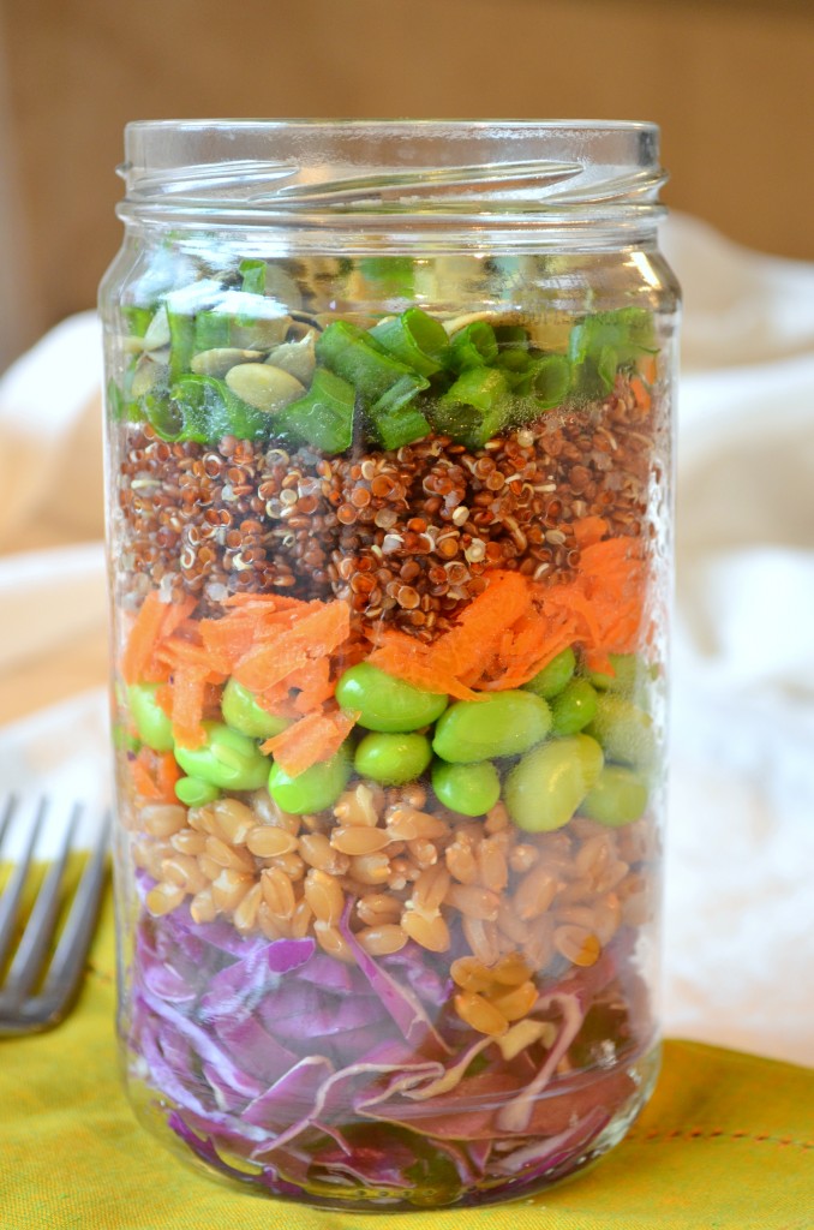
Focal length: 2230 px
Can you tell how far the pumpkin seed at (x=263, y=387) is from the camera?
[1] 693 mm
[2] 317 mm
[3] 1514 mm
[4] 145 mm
2
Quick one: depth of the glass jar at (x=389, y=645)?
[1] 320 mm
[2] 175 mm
1
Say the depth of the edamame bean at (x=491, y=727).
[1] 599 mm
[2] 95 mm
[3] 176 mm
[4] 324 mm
4
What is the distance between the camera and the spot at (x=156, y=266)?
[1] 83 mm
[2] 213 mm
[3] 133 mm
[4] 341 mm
4
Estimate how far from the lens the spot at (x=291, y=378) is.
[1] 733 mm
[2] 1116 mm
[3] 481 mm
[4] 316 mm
4
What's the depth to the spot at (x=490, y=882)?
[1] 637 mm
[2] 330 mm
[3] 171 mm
2
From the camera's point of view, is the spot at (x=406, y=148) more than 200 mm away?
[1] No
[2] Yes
2
